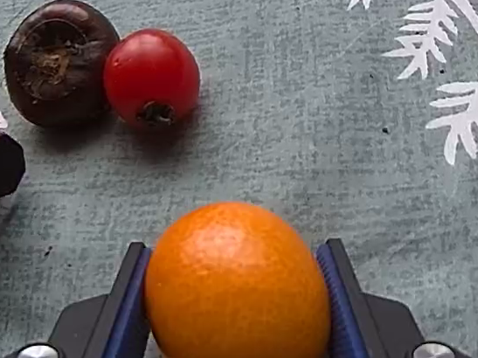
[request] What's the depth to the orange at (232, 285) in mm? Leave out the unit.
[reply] 93
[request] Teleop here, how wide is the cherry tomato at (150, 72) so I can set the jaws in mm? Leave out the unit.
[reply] 28
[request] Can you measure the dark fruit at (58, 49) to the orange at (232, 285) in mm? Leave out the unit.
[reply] 106
